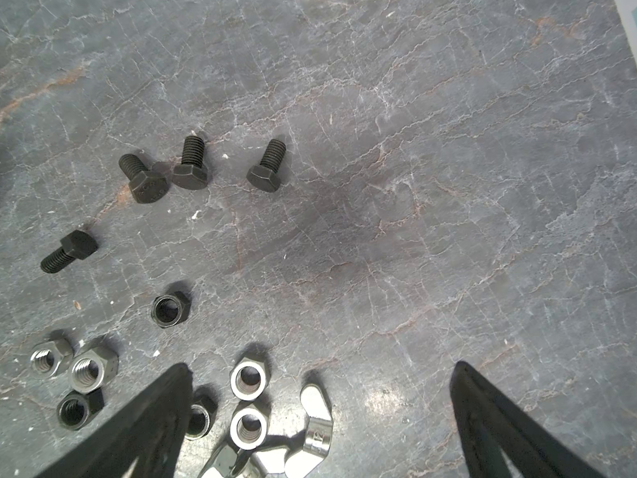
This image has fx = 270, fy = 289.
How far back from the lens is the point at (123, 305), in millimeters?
195 millimeters.
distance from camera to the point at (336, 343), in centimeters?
19.5 centimeters, roughly.
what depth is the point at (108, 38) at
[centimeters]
It's roughly 21.1 centimeters from the lens.
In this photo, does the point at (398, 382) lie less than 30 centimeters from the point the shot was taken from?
Yes.
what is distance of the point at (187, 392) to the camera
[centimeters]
Close to 9.6 centimeters.
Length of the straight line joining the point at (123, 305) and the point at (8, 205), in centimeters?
11.3 centimeters or so.
